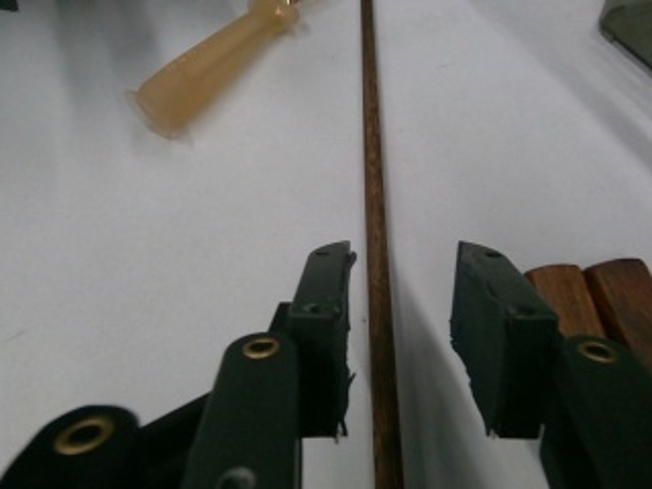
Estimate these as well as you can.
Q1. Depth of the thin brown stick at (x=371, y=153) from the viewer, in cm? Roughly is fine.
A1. 15 centimetres

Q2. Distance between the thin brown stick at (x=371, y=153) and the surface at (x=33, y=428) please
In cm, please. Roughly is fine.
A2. 13 centimetres

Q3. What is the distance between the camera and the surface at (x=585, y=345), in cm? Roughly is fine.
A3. 6 centimetres

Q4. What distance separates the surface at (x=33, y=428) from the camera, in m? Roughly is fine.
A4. 0.13 metres

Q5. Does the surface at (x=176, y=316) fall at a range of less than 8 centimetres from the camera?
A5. nope

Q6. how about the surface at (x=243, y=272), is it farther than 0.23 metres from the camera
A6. nope

